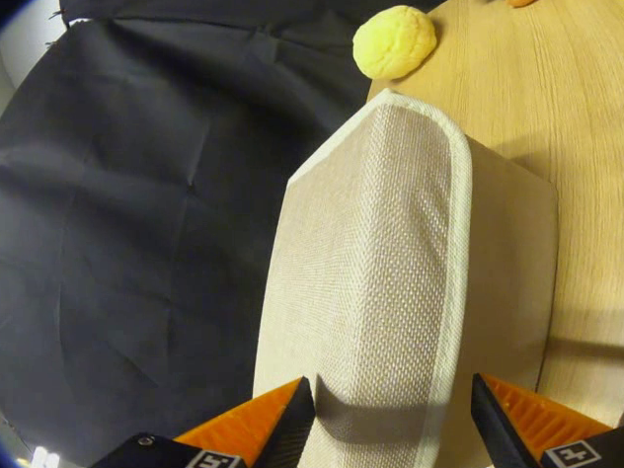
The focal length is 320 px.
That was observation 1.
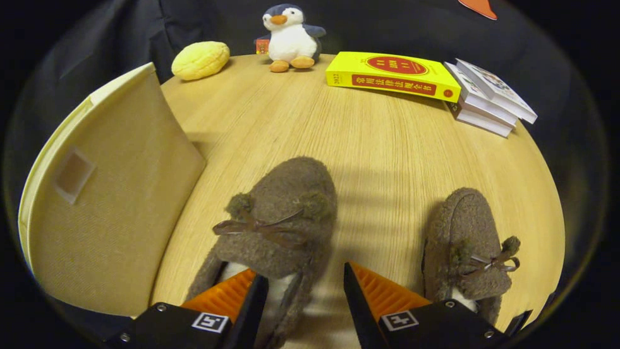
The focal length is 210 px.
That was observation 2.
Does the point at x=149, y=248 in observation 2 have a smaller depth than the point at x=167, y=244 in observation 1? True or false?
true
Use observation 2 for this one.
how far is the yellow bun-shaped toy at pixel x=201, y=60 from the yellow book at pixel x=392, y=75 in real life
45.0 cm
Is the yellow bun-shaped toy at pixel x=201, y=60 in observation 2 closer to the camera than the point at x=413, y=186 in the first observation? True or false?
false
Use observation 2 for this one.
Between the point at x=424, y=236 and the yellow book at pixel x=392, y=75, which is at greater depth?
the yellow book at pixel x=392, y=75
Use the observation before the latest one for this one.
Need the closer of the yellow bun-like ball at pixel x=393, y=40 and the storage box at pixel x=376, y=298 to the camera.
the storage box
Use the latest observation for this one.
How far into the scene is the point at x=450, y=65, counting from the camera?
38.9 cm
